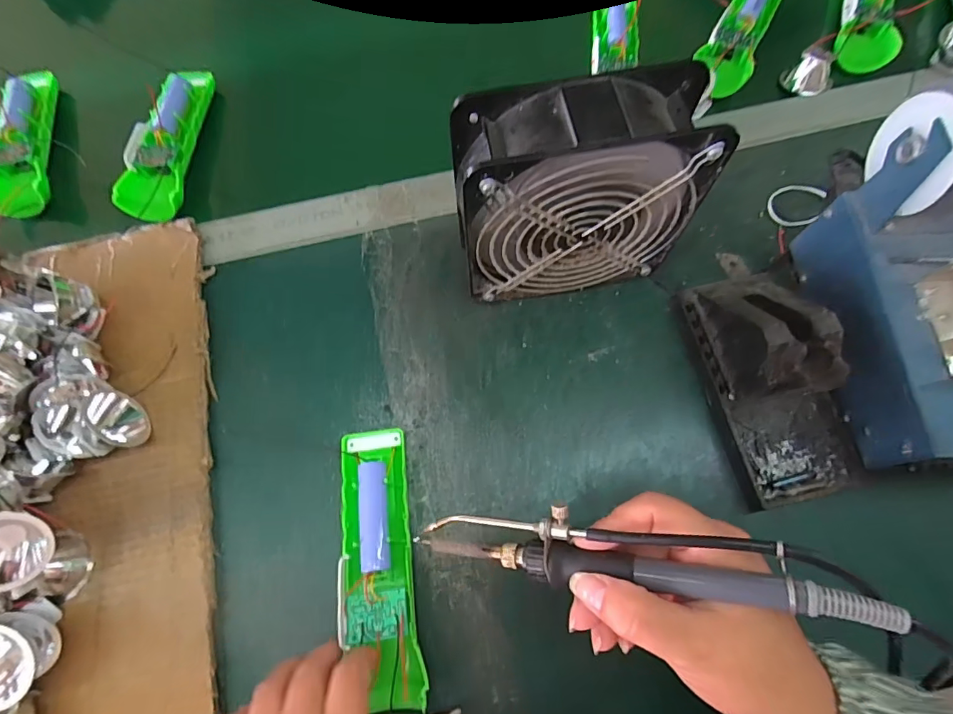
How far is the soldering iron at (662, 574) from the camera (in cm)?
22.0
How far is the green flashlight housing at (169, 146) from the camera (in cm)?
42.2
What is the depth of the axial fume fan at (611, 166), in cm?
31.7
